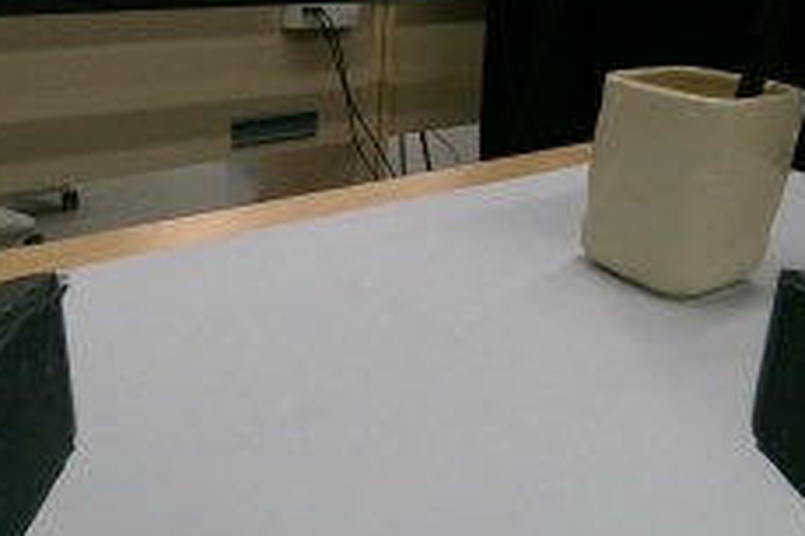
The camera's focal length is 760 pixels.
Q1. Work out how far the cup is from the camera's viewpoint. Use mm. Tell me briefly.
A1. The depth of the cup is 370 millimeters.

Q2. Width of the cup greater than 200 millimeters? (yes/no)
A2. No.

